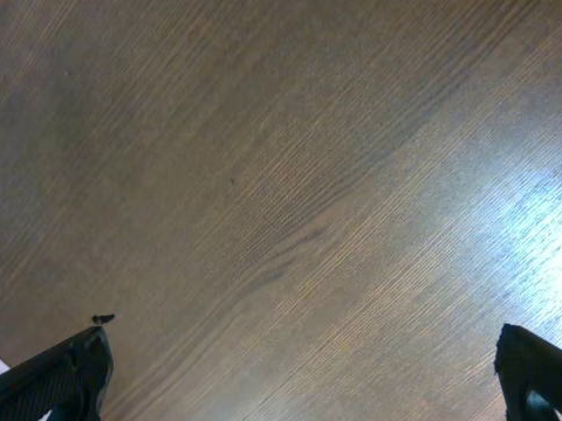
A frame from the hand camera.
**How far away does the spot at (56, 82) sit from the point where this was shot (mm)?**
Around 328 mm

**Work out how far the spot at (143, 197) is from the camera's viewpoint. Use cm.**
Around 33.5 cm

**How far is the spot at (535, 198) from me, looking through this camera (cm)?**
Around 29.9 cm

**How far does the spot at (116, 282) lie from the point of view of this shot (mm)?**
Around 352 mm

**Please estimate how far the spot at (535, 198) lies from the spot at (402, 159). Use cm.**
Around 11.2 cm

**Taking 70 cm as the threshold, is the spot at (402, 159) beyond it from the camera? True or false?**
False

